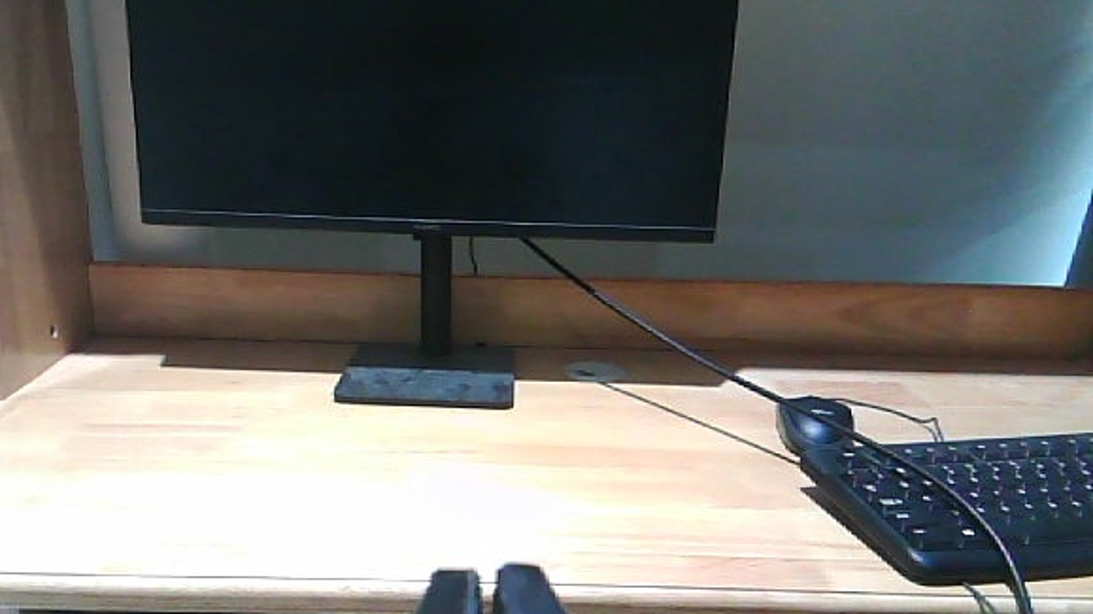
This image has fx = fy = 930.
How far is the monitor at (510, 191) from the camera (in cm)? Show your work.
Actual span ≈ 52.7 cm
Endpoints: (140, 191), (718, 191)
Span in the image = 718 - 140 = 578 px
Distance = focal length × actual span / span in the image = 930 × 52.7 / 578 = 84.8 cm
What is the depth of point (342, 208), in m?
0.87
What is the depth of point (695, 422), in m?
0.86
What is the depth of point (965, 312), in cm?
107.1
